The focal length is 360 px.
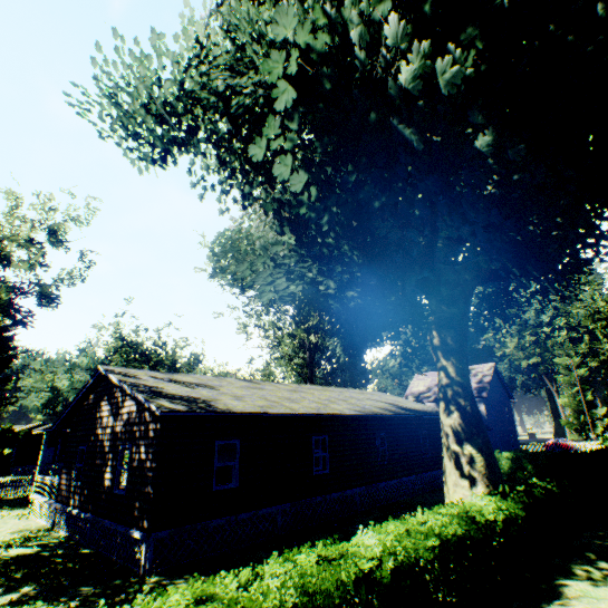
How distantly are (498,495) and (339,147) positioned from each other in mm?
9991

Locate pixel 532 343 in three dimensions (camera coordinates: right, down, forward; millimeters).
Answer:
(48597, 8297, 73793)

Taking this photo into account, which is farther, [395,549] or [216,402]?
[216,402]

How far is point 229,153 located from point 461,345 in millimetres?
11872

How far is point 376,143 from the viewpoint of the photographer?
7.05 meters

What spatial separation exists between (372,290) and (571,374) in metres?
69.9

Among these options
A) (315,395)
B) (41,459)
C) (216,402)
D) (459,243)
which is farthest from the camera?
(41,459)

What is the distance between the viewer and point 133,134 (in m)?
13.3

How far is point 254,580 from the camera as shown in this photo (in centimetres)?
533

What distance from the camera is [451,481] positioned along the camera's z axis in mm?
13188

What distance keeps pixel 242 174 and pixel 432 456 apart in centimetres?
2090

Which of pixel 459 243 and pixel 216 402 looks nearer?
pixel 459 243

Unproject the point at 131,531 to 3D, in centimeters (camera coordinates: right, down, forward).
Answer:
(-532, 704, 1138)

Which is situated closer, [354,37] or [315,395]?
[354,37]

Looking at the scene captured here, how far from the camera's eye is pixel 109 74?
1112 centimetres

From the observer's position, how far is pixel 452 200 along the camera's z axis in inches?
297

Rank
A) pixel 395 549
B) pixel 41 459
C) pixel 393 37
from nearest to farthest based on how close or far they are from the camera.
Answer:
pixel 393 37, pixel 395 549, pixel 41 459

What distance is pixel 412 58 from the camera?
16.7 ft

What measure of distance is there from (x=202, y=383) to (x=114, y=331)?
1797 inches

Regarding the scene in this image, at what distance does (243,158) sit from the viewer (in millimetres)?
12050

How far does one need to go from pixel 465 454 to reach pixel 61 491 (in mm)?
18106

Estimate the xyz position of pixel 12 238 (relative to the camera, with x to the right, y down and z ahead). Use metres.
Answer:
(-18.05, -4.10, 22.93)

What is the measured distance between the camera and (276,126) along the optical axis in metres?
7.21
